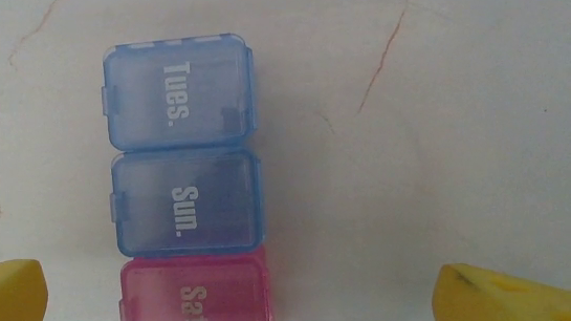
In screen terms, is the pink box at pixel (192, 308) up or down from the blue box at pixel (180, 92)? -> Down
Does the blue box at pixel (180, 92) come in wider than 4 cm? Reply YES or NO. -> NO
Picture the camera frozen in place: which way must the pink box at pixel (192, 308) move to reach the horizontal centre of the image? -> Right
